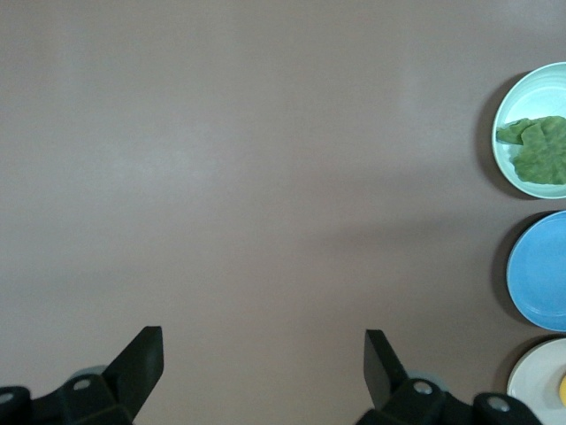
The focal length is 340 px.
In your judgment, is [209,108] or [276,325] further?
[276,325]

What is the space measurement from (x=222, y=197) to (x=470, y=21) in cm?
46.0

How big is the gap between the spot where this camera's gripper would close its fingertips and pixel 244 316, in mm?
419

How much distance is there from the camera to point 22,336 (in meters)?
0.57

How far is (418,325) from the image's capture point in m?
0.57

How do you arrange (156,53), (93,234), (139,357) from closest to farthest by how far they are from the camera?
(139,357)
(156,53)
(93,234)

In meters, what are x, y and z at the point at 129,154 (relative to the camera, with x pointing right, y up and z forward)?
(-0.244, 0.096, 0.533)

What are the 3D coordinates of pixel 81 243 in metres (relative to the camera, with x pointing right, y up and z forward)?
(-0.330, -0.045, 0.550)

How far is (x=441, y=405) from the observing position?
98mm

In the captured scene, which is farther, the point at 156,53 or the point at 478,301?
the point at 478,301

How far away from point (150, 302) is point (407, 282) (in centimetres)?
42.3

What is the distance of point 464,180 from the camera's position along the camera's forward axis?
0.54 meters

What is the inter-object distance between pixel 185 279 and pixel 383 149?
1.241 feet

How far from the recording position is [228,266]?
55.6cm

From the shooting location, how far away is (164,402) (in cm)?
58.5

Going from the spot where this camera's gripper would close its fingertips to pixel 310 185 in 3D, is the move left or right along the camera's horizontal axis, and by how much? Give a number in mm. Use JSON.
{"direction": "right", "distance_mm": 50}

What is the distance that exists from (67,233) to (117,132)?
18.2cm

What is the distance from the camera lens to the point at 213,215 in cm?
54.5

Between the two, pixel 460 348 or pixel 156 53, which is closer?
pixel 156 53

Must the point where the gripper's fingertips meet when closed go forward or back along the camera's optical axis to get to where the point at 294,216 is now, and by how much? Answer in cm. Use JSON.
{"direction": "forward", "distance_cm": 38.1}

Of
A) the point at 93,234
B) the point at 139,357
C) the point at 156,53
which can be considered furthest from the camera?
the point at 93,234

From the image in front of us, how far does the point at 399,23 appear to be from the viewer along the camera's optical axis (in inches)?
20.09

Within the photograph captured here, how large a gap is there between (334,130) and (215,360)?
16.75 inches

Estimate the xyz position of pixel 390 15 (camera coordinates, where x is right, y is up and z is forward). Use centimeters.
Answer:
(15.7, 30.0, 50.9)

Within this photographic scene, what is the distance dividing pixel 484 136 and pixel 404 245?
0.21 m

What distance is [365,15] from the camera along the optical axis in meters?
0.51

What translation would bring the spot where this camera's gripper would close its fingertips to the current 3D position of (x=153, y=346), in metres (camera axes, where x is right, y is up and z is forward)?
(-0.045, 0.008, -0.023)
